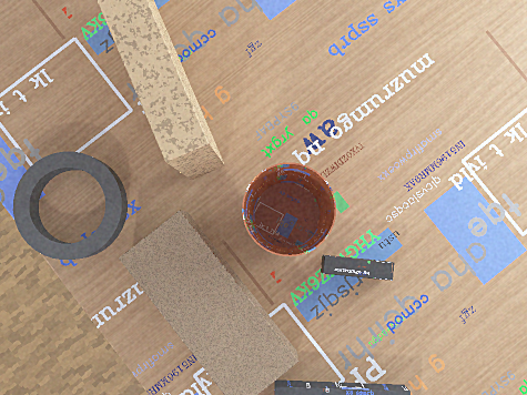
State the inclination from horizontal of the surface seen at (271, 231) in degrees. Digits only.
0

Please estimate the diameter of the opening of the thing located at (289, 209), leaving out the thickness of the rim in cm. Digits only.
8

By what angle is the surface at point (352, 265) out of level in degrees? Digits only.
0

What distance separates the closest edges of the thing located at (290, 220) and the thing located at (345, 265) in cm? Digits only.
2

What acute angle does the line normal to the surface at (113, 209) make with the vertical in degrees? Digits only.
0

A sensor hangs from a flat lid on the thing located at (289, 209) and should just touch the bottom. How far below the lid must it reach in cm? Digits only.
12

